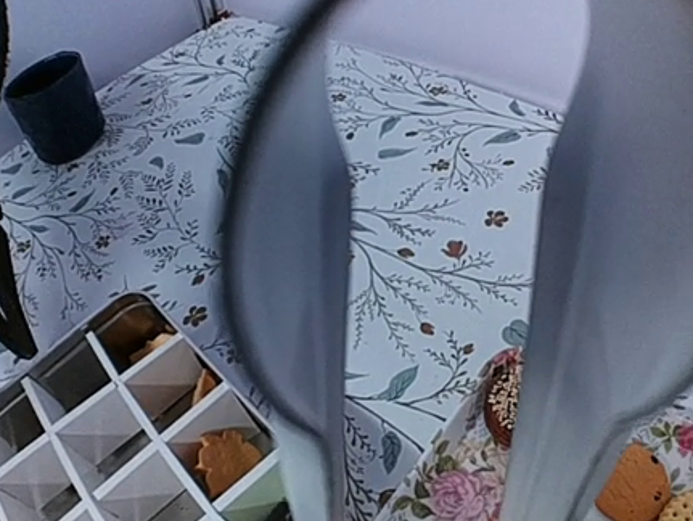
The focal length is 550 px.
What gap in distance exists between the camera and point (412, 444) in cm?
27.0

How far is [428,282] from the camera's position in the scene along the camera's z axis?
0.34 metres

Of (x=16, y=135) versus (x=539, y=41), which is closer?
(x=539, y=41)

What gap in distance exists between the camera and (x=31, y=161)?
1.723ft

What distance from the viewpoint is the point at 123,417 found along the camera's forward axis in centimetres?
26.3

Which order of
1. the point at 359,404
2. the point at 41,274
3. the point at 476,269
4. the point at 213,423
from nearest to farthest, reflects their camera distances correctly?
the point at 213,423 → the point at 359,404 → the point at 476,269 → the point at 41,274

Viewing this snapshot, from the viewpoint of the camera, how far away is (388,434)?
27.6 cm

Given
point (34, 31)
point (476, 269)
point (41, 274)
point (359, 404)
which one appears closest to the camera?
point (359, 404)

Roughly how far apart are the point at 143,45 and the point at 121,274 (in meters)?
0.44

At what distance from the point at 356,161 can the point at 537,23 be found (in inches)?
7.83

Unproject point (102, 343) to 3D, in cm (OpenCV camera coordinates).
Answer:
(-13.9, 4.7, 28.8)

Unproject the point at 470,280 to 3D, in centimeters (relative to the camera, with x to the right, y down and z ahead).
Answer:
(7.7, 1.3, 33.5)

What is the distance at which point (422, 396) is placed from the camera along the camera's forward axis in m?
0.29

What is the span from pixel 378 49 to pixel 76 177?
0.34m

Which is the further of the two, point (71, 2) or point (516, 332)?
point (71, 2)

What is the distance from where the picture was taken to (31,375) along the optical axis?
269 mm

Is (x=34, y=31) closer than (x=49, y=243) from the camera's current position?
No

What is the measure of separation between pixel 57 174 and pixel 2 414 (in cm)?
30.7

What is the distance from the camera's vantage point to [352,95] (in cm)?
49.9

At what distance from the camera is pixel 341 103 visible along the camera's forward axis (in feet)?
1.61

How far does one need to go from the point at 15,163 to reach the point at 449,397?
52.4 centimetres

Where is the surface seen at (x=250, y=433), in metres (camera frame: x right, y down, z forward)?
(-0.050, 0.087, 0.266)

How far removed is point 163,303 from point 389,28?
0.37m
